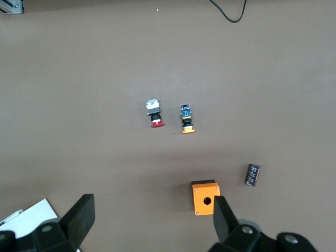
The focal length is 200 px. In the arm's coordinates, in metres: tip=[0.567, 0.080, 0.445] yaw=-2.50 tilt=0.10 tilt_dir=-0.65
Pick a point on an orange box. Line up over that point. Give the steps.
Orange box: pixel (204, 197)
Where the gripper would land: (168, 143)
Gap right in the image ~ 0.099 m
Gap up in the image ~ -0.144 m
Image right, in the arm's axes = (cos(yaw), sin(yaw)) = (cos(-2.50), sin(-2.50)) = (-0.801, -0.598)
Image up, in the arm's axes = (-sin(yaw), cos(yaw)) = (0.598, -0.801)
Move = gap right * image right + gap up * image up = 0.099 * (-0.801, -0.598) + (-0.144) * (0.598, -0.801) = (-0.165, 0.056) m
Goal = tip + move = (0.567, 0.080) + (-0.165, 0.056) = (0.402, 0.136) m
Length of the move = sqrt((-0.165)**2 + 0.056**2) = 0.174 m
Lined up to begin with (within 0.02 m)? 0.174 >= 0.02, so no
